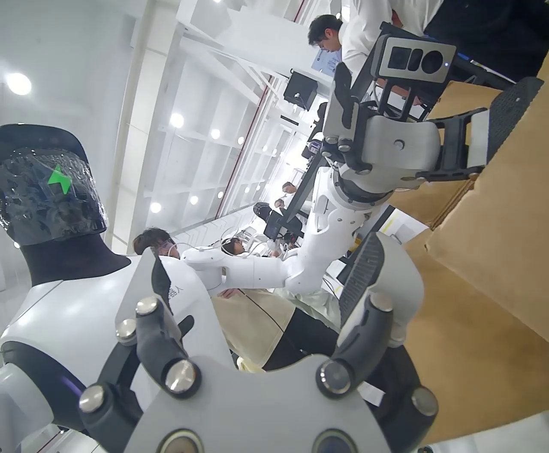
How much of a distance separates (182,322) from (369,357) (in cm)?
33.5

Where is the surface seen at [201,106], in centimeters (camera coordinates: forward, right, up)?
(424.0, -143.7, 246.9)

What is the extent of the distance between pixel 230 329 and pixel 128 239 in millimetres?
4354

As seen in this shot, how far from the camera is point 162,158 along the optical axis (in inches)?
162.14

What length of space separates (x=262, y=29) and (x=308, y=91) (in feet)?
3.89

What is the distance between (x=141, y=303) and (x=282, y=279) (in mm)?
476

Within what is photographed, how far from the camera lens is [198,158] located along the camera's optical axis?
4.85 meters

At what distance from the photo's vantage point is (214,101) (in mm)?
4407

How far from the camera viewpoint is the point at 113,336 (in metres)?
0.26

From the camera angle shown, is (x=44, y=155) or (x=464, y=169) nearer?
(x=464, y=169)

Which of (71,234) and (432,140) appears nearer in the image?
(432,140)

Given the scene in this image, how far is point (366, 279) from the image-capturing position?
8.4 cm

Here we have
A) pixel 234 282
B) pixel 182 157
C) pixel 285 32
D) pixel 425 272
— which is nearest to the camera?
pixel 425 272

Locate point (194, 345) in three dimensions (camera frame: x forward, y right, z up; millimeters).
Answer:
(326, -120, -192)

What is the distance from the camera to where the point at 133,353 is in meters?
0.07

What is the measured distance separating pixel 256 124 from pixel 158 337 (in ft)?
19.19

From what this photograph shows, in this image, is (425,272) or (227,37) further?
(227,37)

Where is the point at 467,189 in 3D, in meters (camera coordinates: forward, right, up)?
(0.305, 0.309, 0.055)

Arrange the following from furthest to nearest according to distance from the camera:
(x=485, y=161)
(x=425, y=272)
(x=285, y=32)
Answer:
(x=285, y=32) > (x=425, y=272) > (x=485, y=161)

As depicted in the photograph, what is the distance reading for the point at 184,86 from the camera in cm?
374.7

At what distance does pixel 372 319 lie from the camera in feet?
0.22

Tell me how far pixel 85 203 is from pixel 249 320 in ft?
2.50

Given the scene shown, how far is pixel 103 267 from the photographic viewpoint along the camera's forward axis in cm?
35.3
